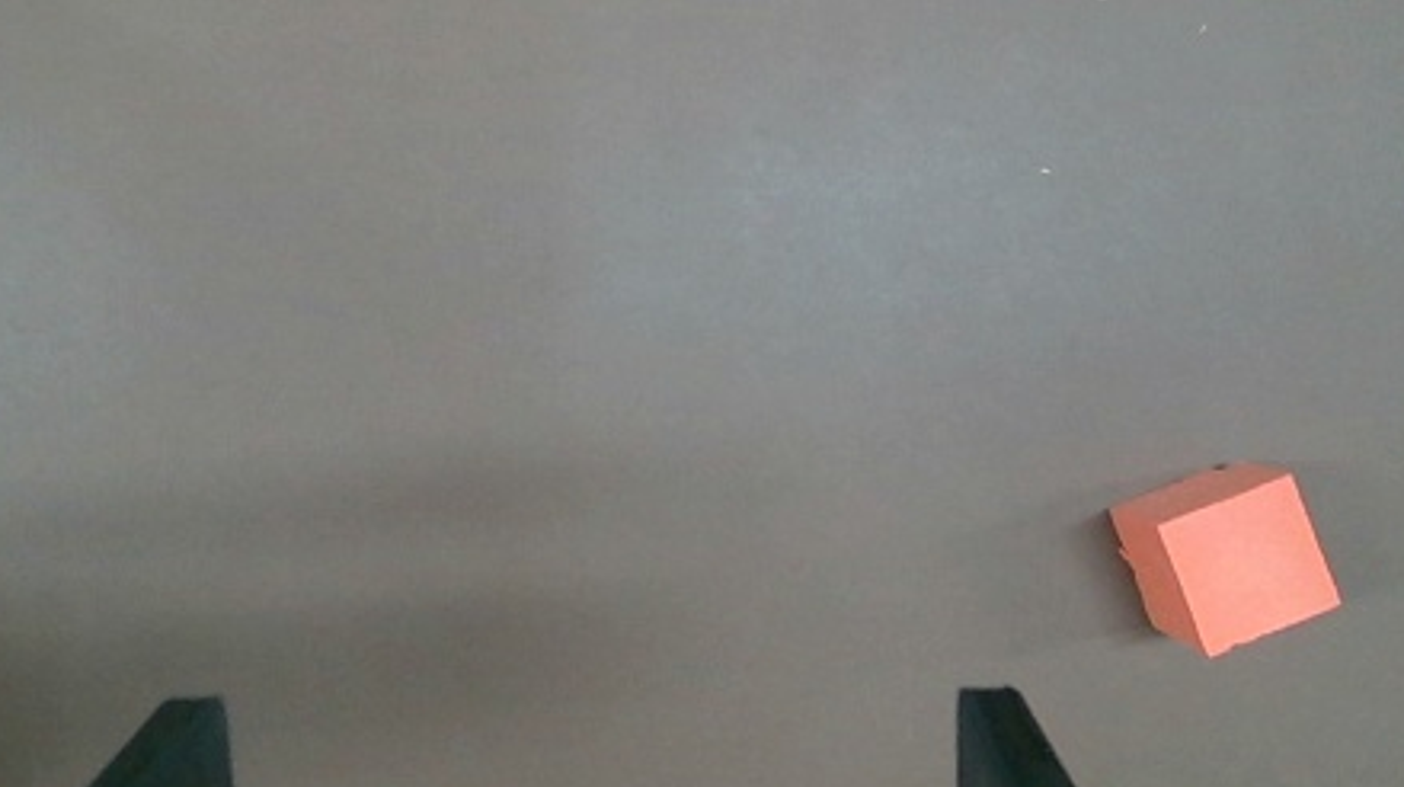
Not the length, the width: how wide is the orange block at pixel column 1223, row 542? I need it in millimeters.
78
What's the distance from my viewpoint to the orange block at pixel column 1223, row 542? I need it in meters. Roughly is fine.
0.51
